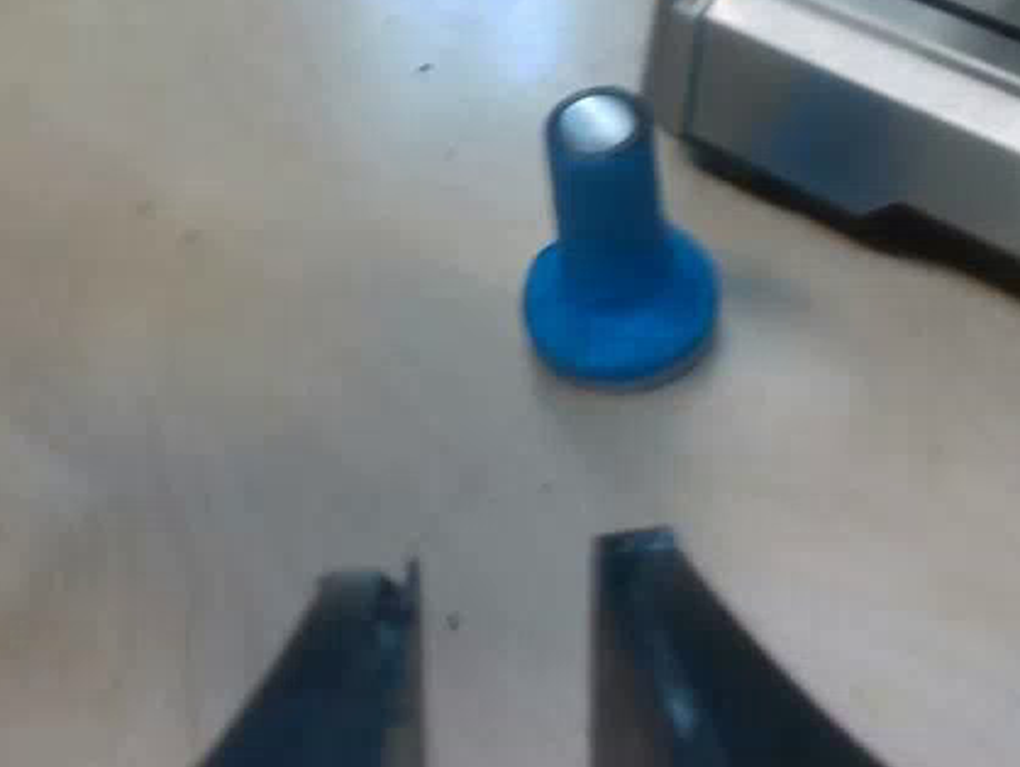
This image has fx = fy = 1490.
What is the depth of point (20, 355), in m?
0.42
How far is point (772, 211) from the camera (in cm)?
40.4
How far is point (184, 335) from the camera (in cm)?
41.1
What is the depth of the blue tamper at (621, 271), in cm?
37.5
